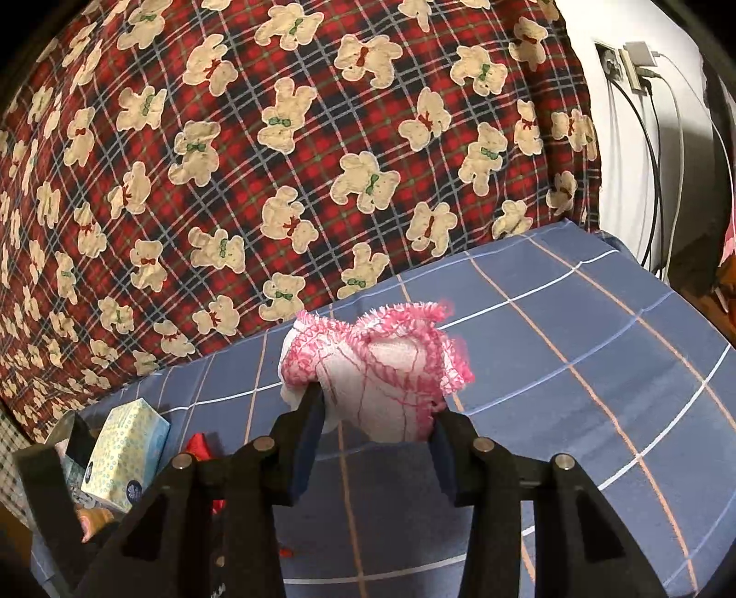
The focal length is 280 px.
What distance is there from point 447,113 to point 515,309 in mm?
221

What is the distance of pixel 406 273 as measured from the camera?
0.337 m

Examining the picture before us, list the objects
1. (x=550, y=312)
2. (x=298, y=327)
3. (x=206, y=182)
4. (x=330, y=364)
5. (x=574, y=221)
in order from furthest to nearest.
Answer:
(x=574, y=221) → (x=206, y=182) → (x=550, y=312) → (x=298, y=327) → (x=330, y=364)

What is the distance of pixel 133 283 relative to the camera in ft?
0.882

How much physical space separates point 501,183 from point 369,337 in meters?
0.298

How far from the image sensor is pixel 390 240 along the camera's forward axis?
0.322 m

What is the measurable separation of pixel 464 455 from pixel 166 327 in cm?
40.2

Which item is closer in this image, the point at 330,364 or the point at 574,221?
the point at 330,364

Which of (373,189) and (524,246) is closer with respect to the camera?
(373,189)

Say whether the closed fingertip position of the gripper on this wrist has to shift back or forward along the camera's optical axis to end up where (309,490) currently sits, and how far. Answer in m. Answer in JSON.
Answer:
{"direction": "forward", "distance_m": 0.035}

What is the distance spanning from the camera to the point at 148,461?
0.651 ft

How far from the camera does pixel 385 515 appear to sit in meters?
0.138

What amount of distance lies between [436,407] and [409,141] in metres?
0.270

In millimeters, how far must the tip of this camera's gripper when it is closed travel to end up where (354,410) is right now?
26

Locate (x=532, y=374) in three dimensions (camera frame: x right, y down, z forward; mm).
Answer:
(118, 42, 180)

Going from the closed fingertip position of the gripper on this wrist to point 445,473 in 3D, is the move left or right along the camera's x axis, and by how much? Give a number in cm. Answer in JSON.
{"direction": "right", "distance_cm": 2.2}

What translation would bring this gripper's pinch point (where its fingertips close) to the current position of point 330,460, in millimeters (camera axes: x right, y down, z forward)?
(-30, 65, 51)

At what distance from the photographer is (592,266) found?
9.22 inches

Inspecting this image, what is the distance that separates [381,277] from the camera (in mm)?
350

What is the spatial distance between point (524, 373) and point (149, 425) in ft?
1.200

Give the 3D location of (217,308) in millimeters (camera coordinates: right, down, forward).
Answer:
(-201, -11, 331)

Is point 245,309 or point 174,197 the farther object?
point 245,309

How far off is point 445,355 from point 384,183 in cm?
23.9

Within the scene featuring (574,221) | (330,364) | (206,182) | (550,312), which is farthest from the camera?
(574,221)

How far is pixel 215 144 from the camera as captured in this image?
0.220 meters

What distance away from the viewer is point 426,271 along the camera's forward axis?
1.078ft

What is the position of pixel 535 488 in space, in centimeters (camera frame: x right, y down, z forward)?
(4.8, 5.0, 6.1)
